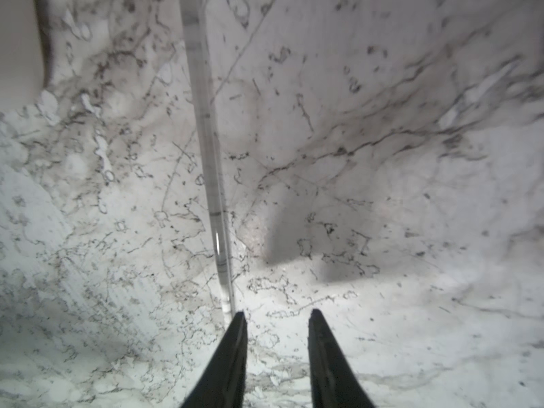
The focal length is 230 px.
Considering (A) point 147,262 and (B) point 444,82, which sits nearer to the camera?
(B) point 444,82

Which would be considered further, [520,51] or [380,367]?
[380,367]

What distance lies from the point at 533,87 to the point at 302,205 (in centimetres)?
8.0

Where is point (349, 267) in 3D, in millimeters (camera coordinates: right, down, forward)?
(35, 27, 104)

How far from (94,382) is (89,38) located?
9.65 inches

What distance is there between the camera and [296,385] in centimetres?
14.4

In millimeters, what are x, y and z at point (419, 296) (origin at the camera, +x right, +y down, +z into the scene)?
(66, 38, 102)

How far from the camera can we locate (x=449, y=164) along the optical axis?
0.260 ft

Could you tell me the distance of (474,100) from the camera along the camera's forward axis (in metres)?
0.071

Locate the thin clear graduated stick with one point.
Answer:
(209,159)

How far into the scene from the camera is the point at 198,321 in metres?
0.141

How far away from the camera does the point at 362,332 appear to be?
0.117 metres

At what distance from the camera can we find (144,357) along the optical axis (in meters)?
0.169

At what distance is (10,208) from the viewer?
13.7 cm

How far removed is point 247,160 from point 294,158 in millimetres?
19

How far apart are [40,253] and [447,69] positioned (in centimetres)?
22.7

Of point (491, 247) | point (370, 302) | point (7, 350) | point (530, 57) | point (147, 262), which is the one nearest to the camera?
point (530, 57)

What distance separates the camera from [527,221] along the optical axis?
0.081 metres
